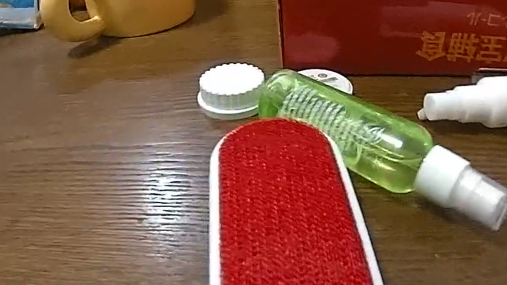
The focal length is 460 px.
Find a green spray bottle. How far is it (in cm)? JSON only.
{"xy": [365, 135], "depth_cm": 19.7}
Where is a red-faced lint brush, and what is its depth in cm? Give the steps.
Pixel: (290, 256)
Opposite edges: (209, 269), (379, 269)
Span in pixels = 379 - 209 = 170 px
True span ≈ 5.2 cm
Distance from the camera = focal length * true span / span in pixels = 460 * 5.2 / 170 = 14.1 cm
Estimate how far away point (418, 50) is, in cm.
26.8
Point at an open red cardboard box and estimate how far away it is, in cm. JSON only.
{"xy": [451, 30], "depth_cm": 25.6}
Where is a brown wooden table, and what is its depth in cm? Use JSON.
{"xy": [1, 164], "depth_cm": 24.7}
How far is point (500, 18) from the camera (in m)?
0.245
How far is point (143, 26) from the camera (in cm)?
36.1
